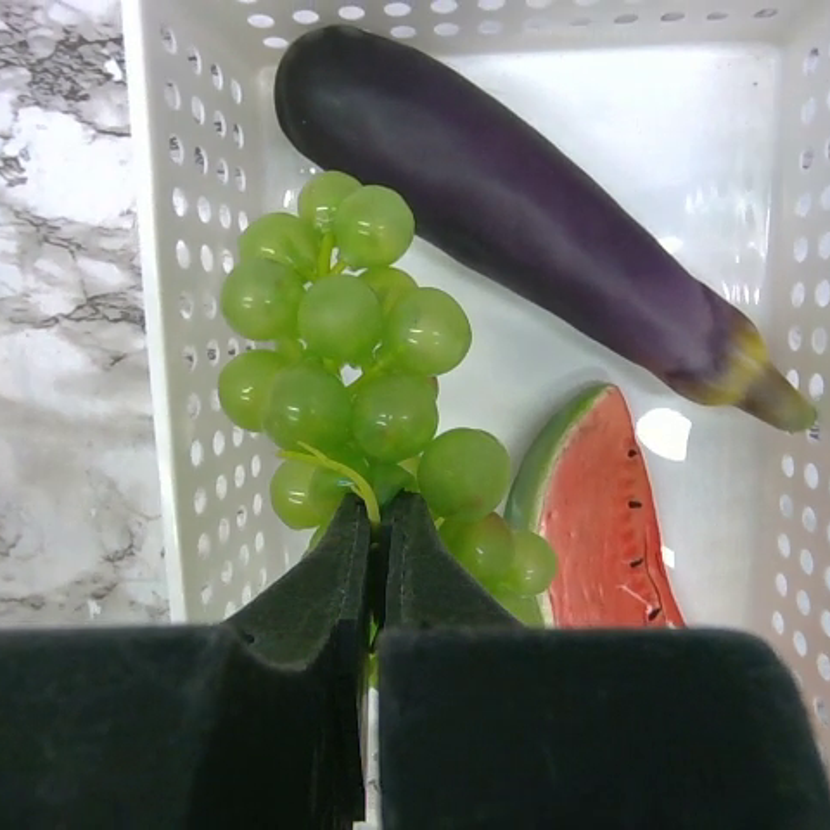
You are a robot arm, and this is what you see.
Quick one: is the purple eggplant under 0.7 inches wide? Reply YES or NO.

NO

Measure how far the watermelon slice at (580, 493) and the white basket at (777, 139) are from each other.

approx. 5.7 inches

What's the physical length of the purple eggplant?

approx. 8.1 inches

Could you estimate how far the white basket is from the camera?

approx. 9.4 inches

